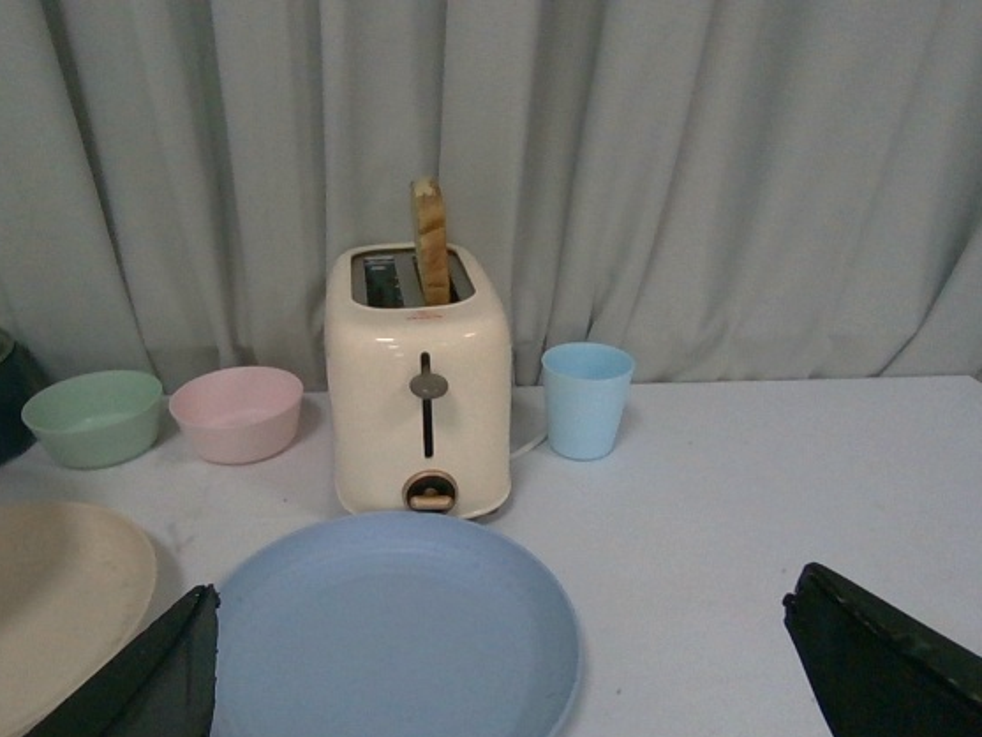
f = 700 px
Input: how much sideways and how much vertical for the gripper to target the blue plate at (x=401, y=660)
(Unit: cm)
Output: 2 cm to the left, then 26 cm down.
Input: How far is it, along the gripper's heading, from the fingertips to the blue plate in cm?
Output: 22 cm.
